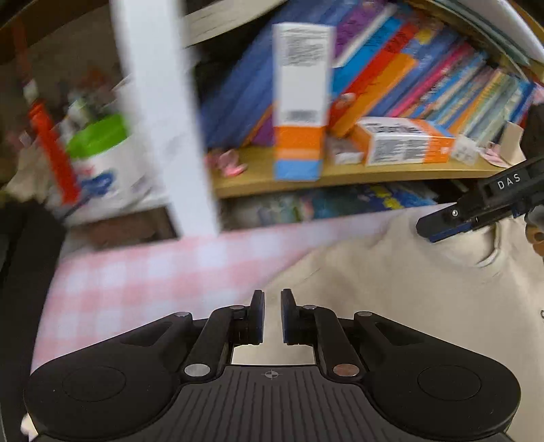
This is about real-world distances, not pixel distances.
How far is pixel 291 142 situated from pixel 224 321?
0.165 metres

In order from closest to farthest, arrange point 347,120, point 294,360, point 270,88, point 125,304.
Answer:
point 294,360 → point 125,304 → point 270,88 → point 347,120

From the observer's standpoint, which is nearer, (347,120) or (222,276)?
(222,276)

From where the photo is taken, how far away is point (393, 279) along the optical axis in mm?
202

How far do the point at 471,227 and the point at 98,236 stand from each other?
1.289 feet

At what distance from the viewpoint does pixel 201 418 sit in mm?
43

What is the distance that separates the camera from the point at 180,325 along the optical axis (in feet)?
0.275

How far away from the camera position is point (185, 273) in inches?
8.37

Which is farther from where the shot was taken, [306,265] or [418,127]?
[418,127]

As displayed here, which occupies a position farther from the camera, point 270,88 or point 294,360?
point 270,88

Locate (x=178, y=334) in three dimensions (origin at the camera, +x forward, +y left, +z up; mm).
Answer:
(77, 32, -34)

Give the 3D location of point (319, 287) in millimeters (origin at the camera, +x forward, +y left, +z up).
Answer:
(202, -37, -43)

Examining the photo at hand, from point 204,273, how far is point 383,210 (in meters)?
0.265

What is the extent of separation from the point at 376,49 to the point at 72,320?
0.416m

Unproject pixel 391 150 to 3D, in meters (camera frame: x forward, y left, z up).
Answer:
(0.247, -0.129, 0.092)

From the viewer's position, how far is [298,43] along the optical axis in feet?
0.478

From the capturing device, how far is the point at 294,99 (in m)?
0.180

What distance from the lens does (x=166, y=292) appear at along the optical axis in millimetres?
199

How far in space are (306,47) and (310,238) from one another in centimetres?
16.7

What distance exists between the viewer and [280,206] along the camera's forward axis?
306 millimetres

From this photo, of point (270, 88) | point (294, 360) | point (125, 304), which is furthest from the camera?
point (270, 88)

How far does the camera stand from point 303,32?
0.140 meters

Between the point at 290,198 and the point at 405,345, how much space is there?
0.257 m
